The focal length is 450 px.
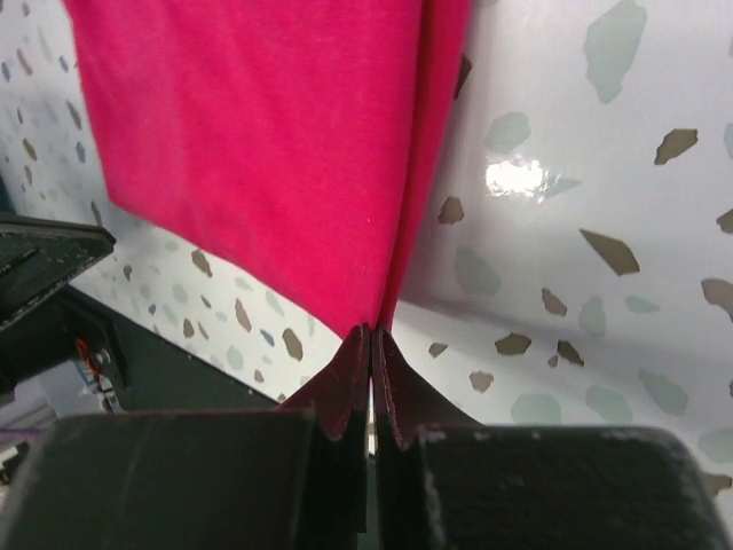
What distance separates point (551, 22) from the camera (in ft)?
0.37

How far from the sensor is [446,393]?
7.33 inches

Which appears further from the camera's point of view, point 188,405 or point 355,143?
point 188,405

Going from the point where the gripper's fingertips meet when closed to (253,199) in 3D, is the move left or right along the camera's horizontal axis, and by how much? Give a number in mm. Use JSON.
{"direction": "left", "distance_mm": 52}

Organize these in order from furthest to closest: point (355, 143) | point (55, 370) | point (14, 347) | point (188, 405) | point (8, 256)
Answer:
1. point (55, 370)
2. point (14, 347)
3. point (188, 405)
4. point (8, 256)
5. point (355, 143)

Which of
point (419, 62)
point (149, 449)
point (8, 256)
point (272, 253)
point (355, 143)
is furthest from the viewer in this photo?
point (8, 256)

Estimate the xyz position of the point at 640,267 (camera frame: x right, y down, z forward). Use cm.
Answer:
(7.3, -0.4, 12.3)

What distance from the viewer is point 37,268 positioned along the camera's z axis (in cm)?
24.9

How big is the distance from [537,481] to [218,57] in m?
0.19

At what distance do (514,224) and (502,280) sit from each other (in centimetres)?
2.0

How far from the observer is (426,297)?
0.17 metres

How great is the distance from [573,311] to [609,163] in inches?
1.80

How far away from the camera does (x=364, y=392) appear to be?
0.09 meters

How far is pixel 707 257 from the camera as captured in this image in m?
0.11

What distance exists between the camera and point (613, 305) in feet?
0.43

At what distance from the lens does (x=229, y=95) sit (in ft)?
0.59

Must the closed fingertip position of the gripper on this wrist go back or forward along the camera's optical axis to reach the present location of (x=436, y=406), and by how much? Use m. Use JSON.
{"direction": "back", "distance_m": 0.067}

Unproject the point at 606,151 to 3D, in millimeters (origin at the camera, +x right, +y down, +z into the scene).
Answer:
(60, -34, 117)

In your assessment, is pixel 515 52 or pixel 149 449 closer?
pixel 149 449

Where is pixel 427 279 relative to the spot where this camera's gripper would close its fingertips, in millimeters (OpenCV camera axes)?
(21, -19, 19)

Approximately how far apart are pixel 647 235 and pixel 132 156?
0.25m

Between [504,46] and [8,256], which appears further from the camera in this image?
[8,256]

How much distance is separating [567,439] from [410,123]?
0.12 meters

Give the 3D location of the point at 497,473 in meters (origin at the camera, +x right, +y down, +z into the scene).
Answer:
(0.008, 0.013, 0.031)

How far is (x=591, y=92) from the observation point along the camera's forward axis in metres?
0.11

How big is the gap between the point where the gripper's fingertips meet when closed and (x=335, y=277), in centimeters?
3.8

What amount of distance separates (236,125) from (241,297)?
0.10 meters
